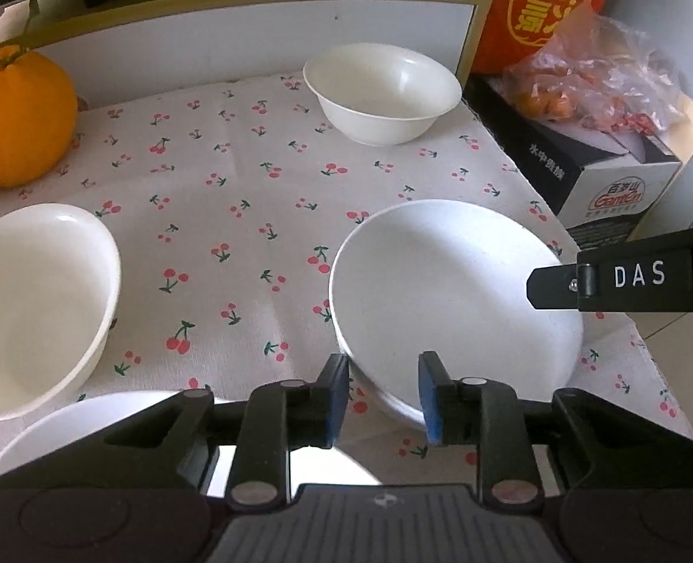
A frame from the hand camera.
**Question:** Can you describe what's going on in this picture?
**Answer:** A black two-fingered gripper reaches over a table set with several white dishes, with one tilted dish right by its fingertips. An orange fruit sits at the left edge, and a box with a clear plastic bag on it stands at the upper right.

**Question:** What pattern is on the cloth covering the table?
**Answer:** Small red cherries with green leaves

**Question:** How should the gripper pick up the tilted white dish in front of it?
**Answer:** Pinch its rim gently

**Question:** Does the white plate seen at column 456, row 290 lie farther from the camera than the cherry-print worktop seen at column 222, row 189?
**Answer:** no

